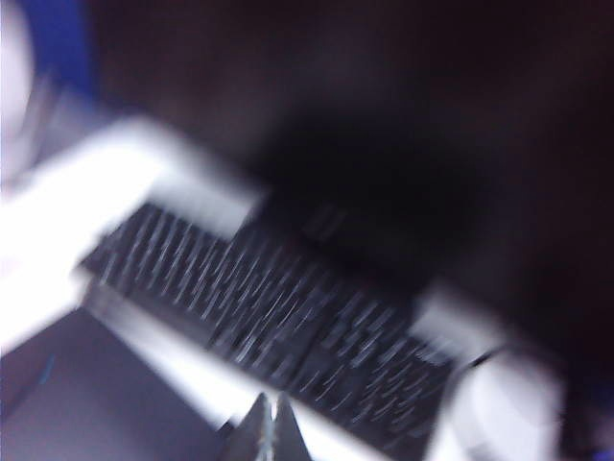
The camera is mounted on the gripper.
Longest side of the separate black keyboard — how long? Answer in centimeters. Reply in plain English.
It's 42.8 centimeters long.
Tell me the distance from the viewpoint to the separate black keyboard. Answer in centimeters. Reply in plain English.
Close to 50.0 centimeters.
